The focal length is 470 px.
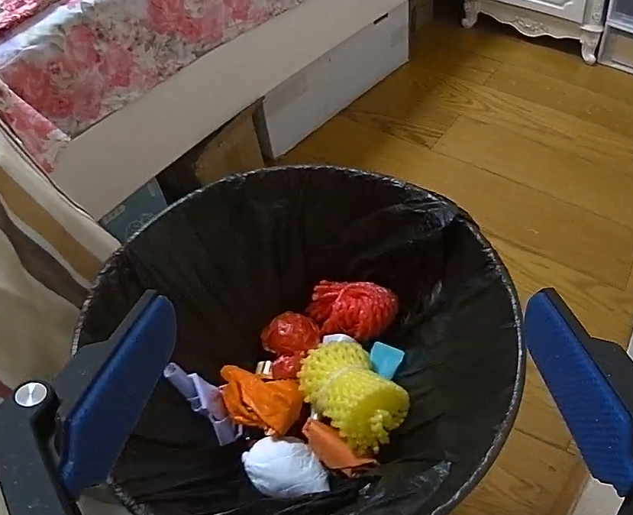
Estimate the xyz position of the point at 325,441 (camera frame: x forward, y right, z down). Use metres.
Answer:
(0.289, 0.004, 0.120)

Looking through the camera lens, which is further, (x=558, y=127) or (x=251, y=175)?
(x=558, y=127)

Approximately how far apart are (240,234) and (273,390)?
122 mm

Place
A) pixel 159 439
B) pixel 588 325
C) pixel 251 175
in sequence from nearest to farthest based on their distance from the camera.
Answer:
pixel 159 439
pixel 251 175
pixel 588 325

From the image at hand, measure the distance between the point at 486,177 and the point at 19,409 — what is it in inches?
44.32

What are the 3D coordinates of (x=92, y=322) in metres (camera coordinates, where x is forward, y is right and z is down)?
(0.279, -0.144, 0.046)

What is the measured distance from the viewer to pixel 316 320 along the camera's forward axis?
0.381 meters

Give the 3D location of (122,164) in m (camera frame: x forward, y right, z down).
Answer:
(0.770, -0.344, -0.151)

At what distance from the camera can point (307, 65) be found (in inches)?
40.64

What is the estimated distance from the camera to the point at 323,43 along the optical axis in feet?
3.402

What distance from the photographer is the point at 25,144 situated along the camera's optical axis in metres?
0.544

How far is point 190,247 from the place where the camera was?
1.122 feet

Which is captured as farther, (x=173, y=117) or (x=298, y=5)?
(x=298, y=5)

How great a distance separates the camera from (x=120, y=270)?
0.999 feet

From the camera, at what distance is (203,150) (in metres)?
0.951

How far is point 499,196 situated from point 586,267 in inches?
10.70

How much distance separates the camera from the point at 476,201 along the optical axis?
1031mm

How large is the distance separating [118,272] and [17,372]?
103mm

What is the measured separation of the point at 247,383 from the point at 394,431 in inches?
4.16

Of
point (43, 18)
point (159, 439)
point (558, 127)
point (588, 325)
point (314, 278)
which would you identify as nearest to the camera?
point (159, 439)

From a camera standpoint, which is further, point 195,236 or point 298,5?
point 298,5

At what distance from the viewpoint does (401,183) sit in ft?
1.036

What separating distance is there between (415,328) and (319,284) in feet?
0.288
